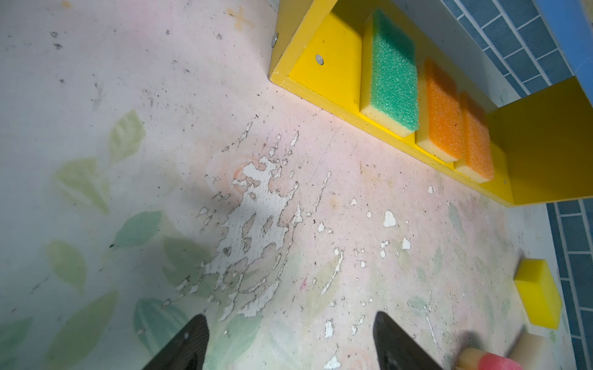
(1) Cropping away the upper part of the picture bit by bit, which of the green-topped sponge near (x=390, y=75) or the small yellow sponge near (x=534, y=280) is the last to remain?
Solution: the small yellow sponge
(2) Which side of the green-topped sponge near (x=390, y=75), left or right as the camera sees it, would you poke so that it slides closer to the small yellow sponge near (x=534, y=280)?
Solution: left
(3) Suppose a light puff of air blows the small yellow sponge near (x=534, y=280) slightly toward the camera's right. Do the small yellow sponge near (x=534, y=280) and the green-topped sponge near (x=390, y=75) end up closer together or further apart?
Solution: further apart
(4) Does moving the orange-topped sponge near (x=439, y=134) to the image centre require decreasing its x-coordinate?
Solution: yes
